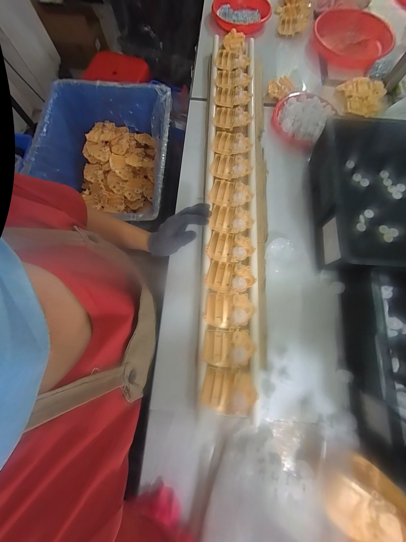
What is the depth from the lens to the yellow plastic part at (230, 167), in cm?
46.4
